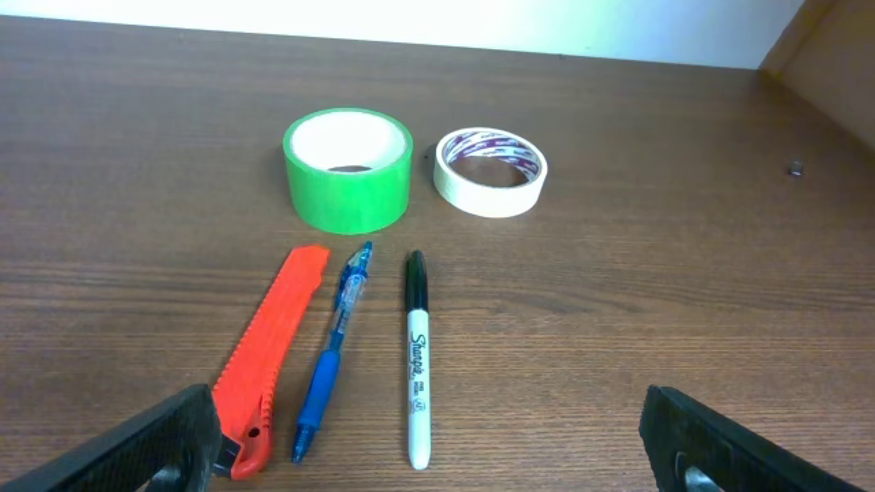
[INFO] the tape roll at pixel (347, 144) ahead of fingertips along the gripper's axis: 287 millimeters
[INFO] the tape roll at pixel (347, 144) sideways distance from gripper: left 71 millimeters
